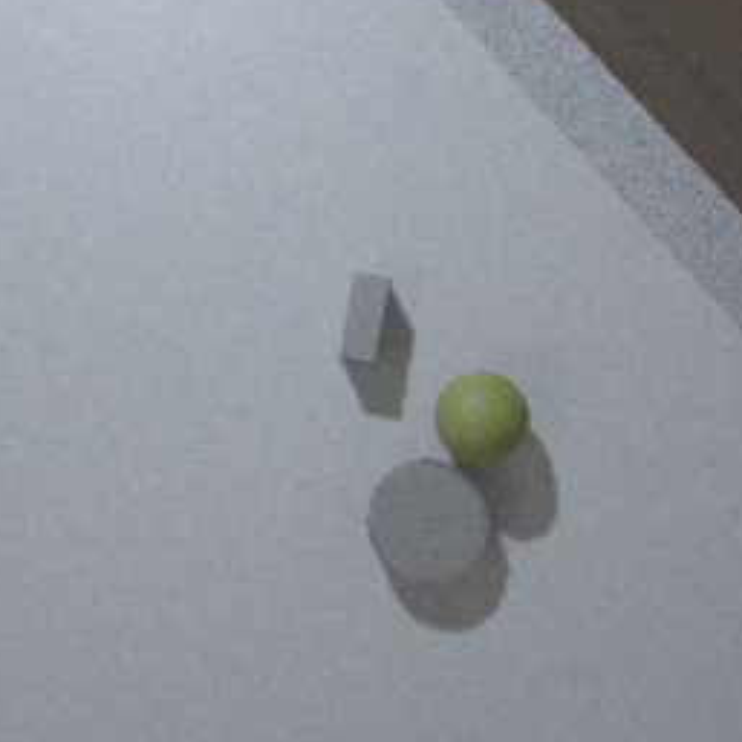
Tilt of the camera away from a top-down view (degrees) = 4
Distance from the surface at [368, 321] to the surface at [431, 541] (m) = 0.159
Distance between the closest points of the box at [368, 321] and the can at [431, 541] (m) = 0.073
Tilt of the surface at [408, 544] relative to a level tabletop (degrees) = 0
